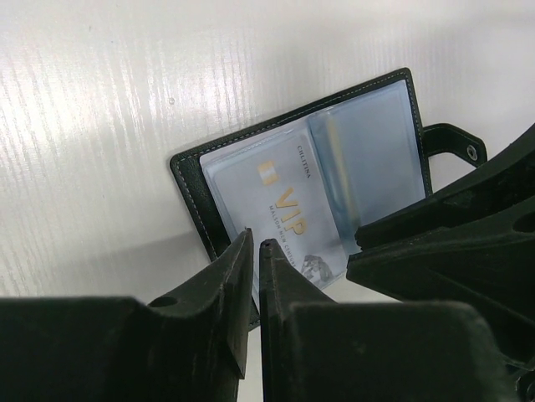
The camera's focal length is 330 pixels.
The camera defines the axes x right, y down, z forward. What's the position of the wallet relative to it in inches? (1.3, -0.8, 7.1)
